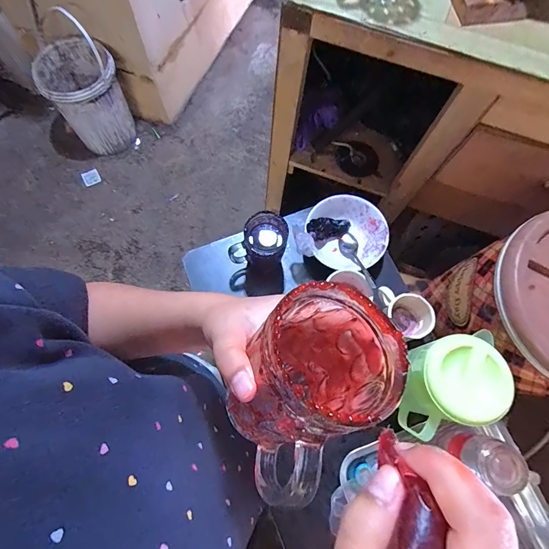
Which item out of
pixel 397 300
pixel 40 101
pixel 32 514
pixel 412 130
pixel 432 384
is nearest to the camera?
pixel 32 514

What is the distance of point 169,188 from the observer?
147.8 centimetres

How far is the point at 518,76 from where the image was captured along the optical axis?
0.482 m

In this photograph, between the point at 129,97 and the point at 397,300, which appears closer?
the point at 397,300

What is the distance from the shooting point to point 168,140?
1528 millimetres

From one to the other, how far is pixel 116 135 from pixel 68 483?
146.2cm

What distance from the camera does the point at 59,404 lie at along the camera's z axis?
0.203m

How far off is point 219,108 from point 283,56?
1173 millimetres

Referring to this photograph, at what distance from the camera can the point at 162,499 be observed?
22.8cm

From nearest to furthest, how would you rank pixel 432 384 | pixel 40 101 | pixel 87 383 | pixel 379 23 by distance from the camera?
1. pixel 87 383
2. pixel 432 384
3. pixel 379 23
4. pixel 40 101

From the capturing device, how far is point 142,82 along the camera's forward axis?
131.7 centimetres

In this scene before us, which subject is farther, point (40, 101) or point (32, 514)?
point (40, 101)

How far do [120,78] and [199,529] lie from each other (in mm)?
1538

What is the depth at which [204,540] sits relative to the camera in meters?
0.242

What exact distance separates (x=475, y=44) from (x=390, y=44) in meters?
0.110

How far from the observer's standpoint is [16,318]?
220 millimetres

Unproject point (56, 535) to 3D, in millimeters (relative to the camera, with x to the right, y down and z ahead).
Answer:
(-117, 141, 173)

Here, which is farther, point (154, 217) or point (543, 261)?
point (154, 217)

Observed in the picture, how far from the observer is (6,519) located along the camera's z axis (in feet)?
0.524

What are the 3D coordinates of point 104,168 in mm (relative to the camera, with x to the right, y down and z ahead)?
(-737, -459, 1438)

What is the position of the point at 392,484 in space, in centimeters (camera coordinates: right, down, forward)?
(4.7, 8.3, 13.5)

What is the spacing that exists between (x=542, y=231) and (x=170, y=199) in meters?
1.282

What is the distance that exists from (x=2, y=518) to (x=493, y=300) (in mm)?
585
